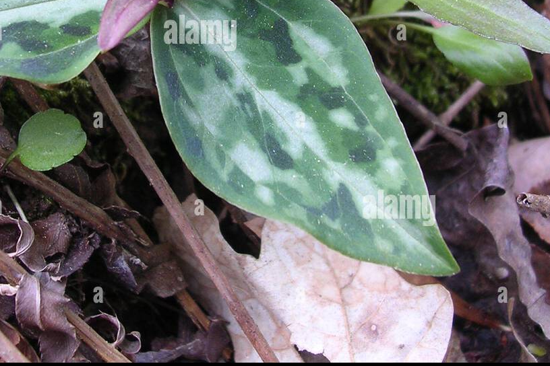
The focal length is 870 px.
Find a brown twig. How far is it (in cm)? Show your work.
Position in the image: (176, 210)
Endpoints: (87, 69), (271, 360)
Size in the image = √((271 − 87)² + (360 − 69)²) = 344 px
Real size ≈ 7.8 cm
Depth = focal length × real size ÷ size in the image = 870 × 7.8 ÷ 344 = 19.7 cm
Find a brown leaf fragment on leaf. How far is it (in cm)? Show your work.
Position in the image: (317, 297)
Endpoints: (160, 233), (449, 338)
Size in the image = √((449 − 160)² + (338 − 233)²) = 307 px
Real size ≈ 7.2 cm
Depth = focal length × real size ÷ size in the image = 870 × 7.2 ÷ 307 = 20.4 cm
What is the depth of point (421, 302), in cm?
20.1
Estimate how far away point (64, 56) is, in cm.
17.4
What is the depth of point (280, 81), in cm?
18.2
